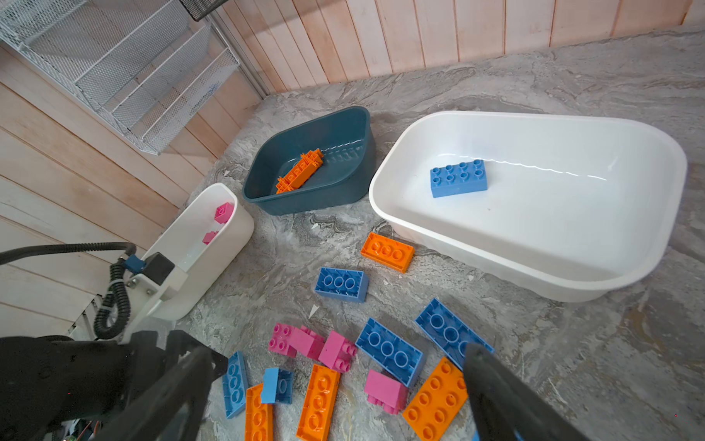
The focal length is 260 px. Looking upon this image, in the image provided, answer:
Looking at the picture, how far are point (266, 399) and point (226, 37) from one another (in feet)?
2.758

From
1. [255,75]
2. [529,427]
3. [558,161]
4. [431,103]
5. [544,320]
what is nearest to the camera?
[529,427]

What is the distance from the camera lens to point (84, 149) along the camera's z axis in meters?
0.559

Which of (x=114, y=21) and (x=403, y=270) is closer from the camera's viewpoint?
(x=403, y=270)

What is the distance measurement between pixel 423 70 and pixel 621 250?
42.7cm

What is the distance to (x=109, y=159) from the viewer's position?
1.960ft

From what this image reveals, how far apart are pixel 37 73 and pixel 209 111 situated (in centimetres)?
35.2

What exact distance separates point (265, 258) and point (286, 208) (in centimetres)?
8.9

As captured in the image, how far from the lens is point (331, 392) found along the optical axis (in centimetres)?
27.7

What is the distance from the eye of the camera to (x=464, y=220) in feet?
1.067

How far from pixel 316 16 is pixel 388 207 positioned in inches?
20.27

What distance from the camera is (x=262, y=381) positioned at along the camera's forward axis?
0.328 meters

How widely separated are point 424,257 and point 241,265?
12.48 inches

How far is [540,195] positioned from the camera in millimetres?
302

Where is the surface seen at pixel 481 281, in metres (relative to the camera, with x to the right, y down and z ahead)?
(0.135, 0.060, 0.287)

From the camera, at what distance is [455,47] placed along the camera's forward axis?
0.510 meters

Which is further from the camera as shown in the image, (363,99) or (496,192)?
(363,99)

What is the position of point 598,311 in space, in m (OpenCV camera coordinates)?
(0.208, 0.072, 0.239)

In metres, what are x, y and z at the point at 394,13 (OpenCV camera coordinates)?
(0.082, -0.387, 0.512)

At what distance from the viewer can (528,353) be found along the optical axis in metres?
0.243

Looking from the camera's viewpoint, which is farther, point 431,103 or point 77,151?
point 77,151

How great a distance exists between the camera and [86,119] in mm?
552

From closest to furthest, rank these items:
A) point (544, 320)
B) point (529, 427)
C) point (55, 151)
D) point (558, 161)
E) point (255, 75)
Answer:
point (529, 427), point (544, 320), point (558, 161), point (55, 151), point (255, 75)
